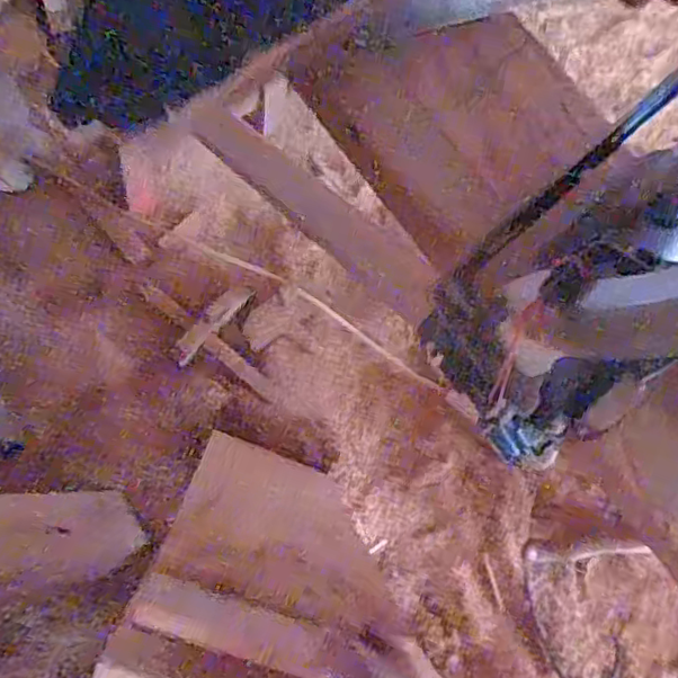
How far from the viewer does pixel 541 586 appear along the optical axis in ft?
3.547

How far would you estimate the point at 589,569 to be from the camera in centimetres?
109.9

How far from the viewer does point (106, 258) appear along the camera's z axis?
3.571 ft

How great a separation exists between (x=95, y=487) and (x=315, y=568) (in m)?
0.339

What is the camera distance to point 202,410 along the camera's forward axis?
1.045 metres

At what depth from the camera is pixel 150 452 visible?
0.995m

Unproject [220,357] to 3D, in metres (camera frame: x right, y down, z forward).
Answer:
(-0.191, 0.030, 1.087)

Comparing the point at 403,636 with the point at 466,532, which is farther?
the point at 466,532

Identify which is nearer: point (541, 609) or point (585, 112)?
point (585, 112)

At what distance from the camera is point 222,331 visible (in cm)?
109.6

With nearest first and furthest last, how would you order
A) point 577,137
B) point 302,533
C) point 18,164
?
point 577,137 < point 302,533 < point 18,164

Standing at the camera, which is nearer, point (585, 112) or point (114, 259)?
point (585, 112)

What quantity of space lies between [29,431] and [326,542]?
0.460 m

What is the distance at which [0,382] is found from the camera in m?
0.974

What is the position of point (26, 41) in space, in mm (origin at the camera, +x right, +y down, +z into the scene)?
(-539, -514, 1164)

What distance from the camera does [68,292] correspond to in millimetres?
1055

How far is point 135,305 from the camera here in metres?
1.076

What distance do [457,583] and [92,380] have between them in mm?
645

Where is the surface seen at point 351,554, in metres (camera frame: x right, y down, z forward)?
(0.020, 0.329, 1.028)

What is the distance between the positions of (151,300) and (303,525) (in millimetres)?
429

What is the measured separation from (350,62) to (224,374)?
2.239 feet

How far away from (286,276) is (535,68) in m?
0.686

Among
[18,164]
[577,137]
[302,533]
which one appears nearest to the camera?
[577,137]
